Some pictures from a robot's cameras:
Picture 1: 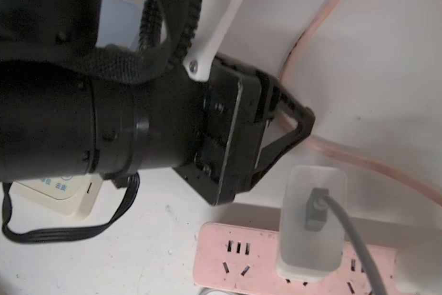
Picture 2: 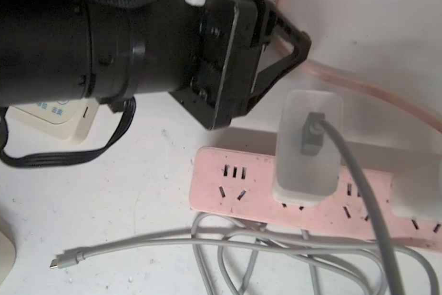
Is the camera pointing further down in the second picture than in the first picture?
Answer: yes
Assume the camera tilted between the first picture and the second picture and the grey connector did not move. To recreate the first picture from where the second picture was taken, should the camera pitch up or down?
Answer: up
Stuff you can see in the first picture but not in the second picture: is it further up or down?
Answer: up
